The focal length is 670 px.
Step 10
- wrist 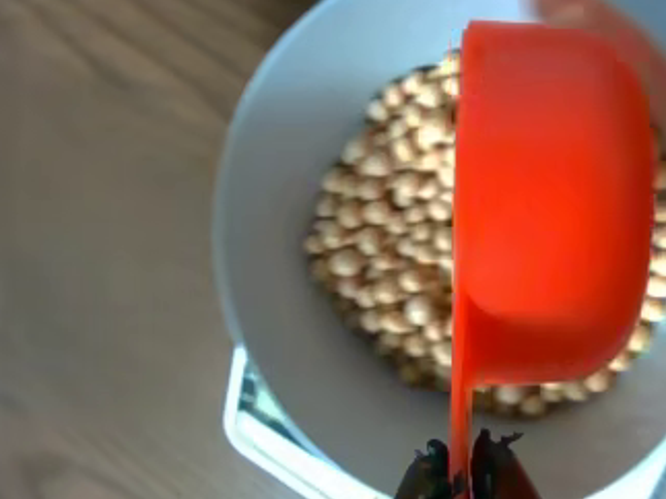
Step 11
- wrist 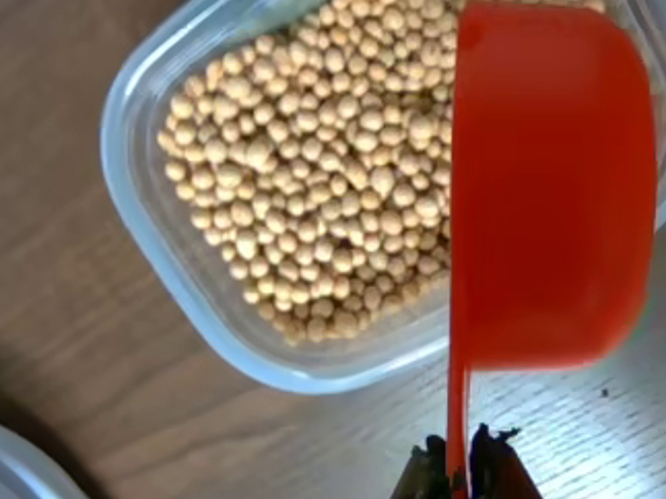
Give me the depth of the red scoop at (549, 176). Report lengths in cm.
Close to 8.8 cm.
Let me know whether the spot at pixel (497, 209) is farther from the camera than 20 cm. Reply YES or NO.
NO.
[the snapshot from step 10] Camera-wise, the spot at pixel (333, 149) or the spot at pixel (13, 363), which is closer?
It's the spot at pixel (333, 149).
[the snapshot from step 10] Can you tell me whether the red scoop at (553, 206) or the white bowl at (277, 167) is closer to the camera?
The red scoop is closer.
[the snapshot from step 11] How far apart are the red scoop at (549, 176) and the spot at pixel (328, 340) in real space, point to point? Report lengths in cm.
approx 13.4 cm
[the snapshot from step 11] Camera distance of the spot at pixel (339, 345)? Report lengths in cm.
21.1 cm or so.
